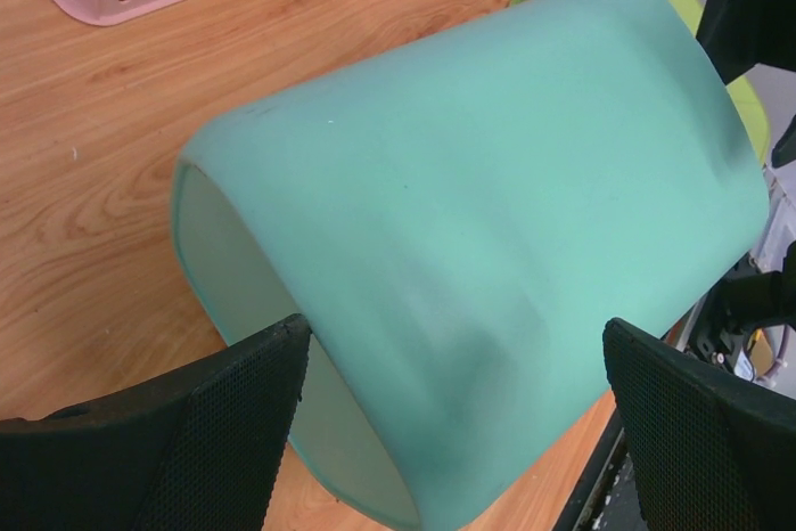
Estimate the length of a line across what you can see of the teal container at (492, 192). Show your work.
Real size: about 15.6 cm
Edges: (375, 57), (595, 399)
Size in pixels = sqrt((595 - 375)^2 + (399 - 57)^2) = 407 px
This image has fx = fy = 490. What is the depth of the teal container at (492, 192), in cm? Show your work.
Depth = focal length * real size / size in pixels = 490 * 15.6 / 407 = 18.8 cm
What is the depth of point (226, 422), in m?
0.096
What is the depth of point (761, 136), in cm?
59.6
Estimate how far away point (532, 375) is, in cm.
16.8
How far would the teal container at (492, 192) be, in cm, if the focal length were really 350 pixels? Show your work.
Depth = focal length * real size / size in pixels = 350 * 15.6 / 407 = 13.4 cm
